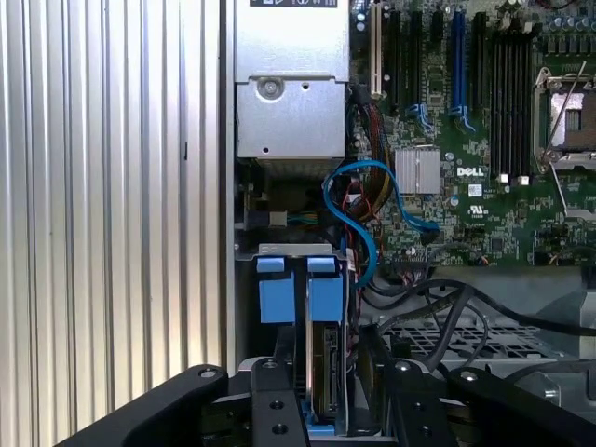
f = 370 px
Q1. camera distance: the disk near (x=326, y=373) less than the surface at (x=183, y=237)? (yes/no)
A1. yes

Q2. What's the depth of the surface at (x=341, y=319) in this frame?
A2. 22.5 centimeters

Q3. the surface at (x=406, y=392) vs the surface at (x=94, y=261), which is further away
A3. the surface at (x=94, y=261)

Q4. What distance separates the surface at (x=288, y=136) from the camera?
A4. 21.1 centimeters

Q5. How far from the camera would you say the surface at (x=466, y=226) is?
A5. 36.2 centimeters

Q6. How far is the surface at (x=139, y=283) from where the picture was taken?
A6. 36.9 centimeters

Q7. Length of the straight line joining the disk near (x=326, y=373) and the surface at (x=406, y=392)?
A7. 13.5 centimeters

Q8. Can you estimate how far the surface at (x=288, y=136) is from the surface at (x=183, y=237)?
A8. 20.3 centimeters

